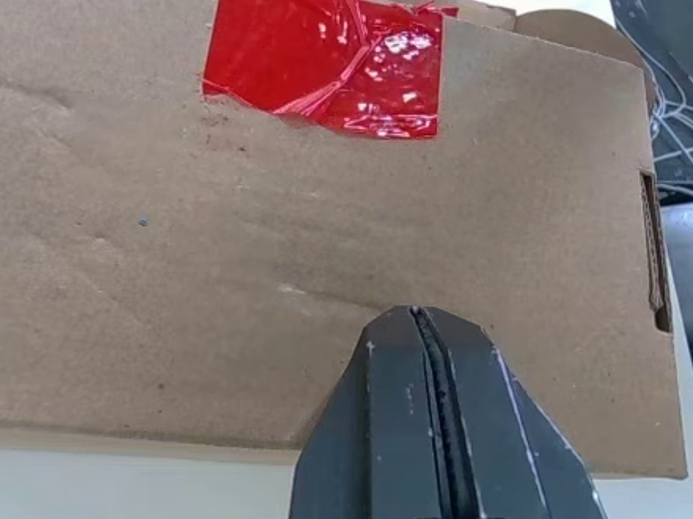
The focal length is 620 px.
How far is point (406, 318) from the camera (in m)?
0.10
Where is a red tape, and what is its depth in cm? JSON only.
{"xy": [324, 55], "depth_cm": 11.7}
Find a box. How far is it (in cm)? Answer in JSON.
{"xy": [126, 261], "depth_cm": 9.8}
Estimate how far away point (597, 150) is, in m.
0.13
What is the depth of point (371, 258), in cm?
10.8
